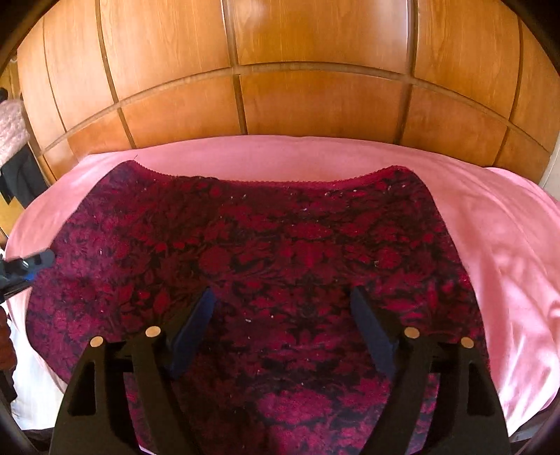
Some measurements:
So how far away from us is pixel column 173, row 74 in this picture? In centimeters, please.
38.5cm
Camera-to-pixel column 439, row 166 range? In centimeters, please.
34.3cm
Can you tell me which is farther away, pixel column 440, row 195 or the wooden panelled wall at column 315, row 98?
the wooden panelled wall at column 315, row 98
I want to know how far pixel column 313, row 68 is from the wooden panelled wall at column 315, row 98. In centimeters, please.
7.3cm
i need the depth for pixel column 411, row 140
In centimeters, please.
43.4cm
